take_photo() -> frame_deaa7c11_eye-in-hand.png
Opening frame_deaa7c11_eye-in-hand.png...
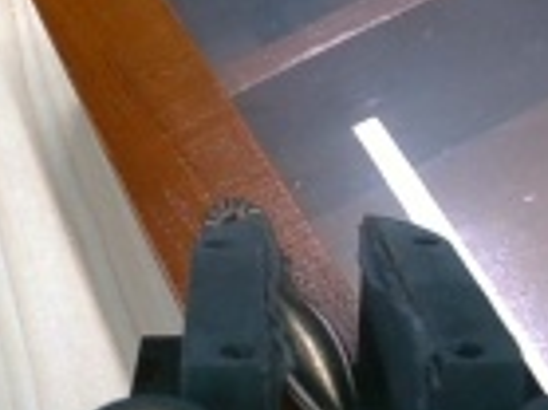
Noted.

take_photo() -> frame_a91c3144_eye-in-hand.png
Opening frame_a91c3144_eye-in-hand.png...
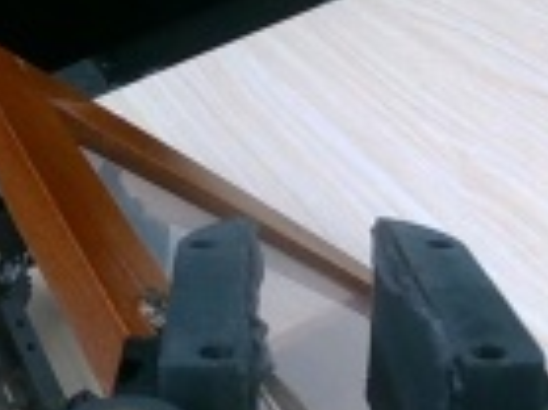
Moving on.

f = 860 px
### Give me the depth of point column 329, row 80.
~532mm

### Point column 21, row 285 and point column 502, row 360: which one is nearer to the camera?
point column 502, row 360

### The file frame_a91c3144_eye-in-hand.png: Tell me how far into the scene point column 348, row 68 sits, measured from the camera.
~539mm

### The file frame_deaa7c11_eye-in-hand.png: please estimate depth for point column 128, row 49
~165mm

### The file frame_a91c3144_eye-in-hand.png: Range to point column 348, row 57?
~548mm

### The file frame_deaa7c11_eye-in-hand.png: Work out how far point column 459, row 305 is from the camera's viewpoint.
~85mm

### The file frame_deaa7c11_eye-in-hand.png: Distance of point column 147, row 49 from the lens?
~165mm

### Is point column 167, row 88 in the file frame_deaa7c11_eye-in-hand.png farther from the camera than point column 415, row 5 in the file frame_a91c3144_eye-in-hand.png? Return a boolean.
false

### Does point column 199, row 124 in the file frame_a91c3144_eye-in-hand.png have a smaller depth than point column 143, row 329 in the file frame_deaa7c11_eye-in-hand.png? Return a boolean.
false

